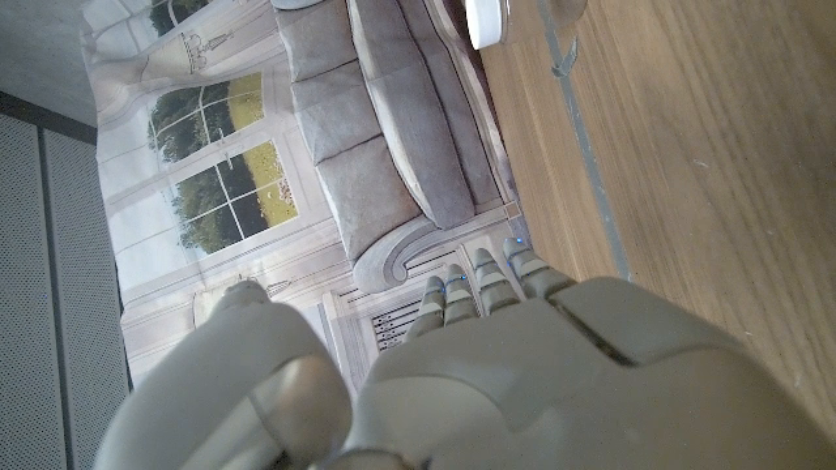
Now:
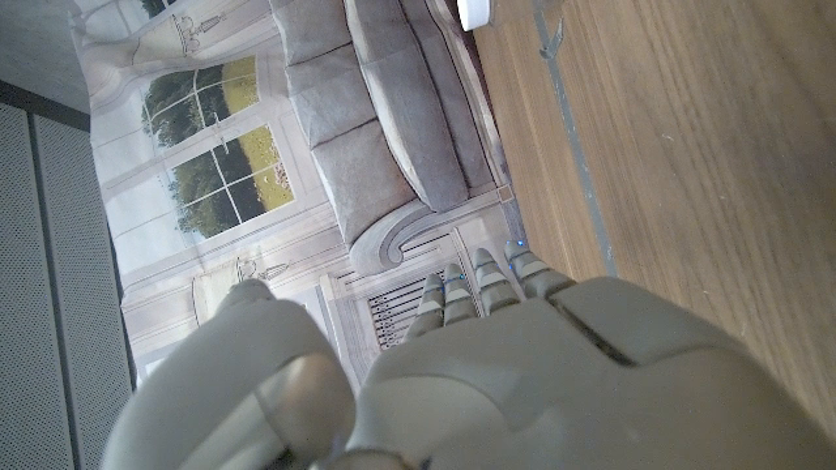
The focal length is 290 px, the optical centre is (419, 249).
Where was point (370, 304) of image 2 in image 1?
[374, 323]
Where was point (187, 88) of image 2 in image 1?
[193, 104]
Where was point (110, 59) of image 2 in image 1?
[118, 76]
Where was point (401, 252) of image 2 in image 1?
[406, 269]
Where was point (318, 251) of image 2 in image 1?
[320, 268]
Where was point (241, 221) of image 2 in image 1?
[243, 237]
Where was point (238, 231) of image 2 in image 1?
[240, 247]
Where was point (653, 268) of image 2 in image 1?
[683, 300]
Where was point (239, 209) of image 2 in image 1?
[242, 225]
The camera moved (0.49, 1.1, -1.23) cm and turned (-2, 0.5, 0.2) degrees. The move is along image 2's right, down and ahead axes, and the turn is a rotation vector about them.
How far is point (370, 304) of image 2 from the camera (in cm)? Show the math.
Same point in image 1: (374, 323)
Lens distortion: small
Corrected for the turn = (374, 323) rotated by (2, -0.5, -0.2) degrees = (372, 313)
Parallax in y = 313 - 304 = 9 px, too small to triangulate
Estimated depth ~ 54.0 cm
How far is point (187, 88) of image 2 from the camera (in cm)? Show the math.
Same point in image 1: (193, 104)
Lens distortion: small, but non-square pixels can throw off triangulation
Estimated depth ~ 59.1 cm
